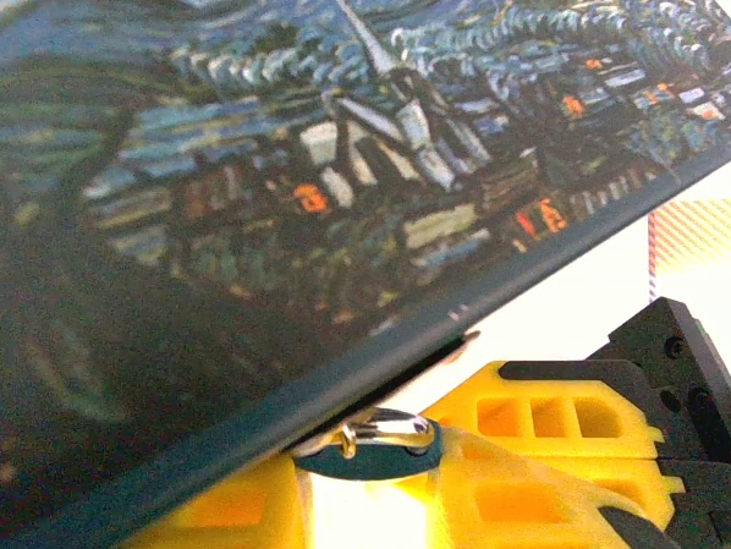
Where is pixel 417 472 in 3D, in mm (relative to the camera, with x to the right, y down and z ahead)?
(8, 32, 77)

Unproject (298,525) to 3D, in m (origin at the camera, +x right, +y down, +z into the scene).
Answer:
(-0.009, 0.032, 0.061)

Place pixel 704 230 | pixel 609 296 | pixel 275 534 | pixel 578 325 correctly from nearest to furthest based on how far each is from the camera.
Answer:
pixel 275 534, pixel 578 325, pixel 609 296, pixel 704 230

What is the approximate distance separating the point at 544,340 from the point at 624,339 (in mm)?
214

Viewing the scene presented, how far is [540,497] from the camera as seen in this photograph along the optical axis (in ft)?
0.222

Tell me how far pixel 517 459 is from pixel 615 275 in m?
0.434

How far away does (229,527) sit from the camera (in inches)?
2.34

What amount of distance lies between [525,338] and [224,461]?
30.4 cm

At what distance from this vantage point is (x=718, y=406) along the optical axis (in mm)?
121

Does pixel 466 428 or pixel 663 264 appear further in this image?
pixel 663 264

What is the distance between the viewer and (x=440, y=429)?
8.7cm

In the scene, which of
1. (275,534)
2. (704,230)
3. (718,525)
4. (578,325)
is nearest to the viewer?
(275,534)

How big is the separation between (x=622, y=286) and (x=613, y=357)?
36.0cm

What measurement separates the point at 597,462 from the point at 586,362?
0.088ft

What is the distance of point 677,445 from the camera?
11.5 centimetres

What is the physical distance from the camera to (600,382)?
0.123 meters

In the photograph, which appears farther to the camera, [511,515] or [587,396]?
[587,396]

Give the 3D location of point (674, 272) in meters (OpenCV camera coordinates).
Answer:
(0.371, -0.003, 0.572)

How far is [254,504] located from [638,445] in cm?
9.2

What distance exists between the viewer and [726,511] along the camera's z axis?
0.103m

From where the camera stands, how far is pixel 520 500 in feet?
0.231

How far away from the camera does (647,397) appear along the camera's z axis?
0.121 meters

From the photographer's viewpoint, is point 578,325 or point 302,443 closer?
point 302,443
